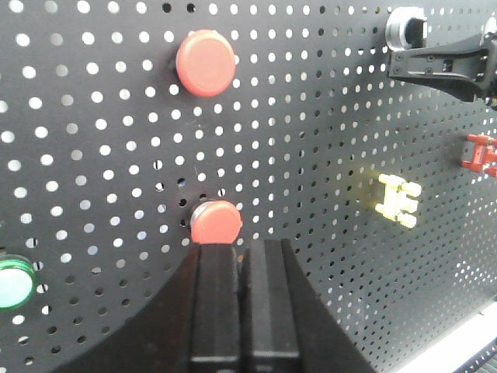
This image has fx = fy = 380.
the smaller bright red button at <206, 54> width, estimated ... 3.7 cm
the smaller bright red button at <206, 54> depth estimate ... 23.0 cm
